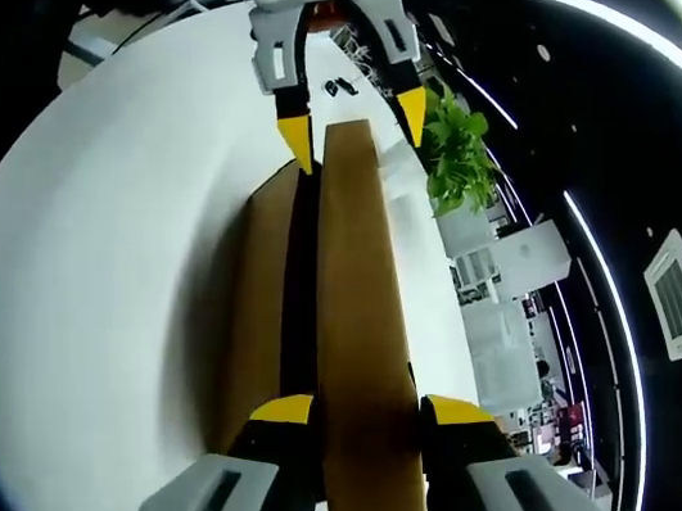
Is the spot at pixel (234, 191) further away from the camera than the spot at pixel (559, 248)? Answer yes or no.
no
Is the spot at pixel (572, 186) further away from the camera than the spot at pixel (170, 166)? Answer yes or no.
yes
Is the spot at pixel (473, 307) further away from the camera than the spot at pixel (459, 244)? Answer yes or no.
no
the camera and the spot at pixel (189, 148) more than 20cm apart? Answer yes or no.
yes
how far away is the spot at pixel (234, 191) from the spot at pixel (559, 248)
608.0cm
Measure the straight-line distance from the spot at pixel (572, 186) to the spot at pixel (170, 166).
480.0cm
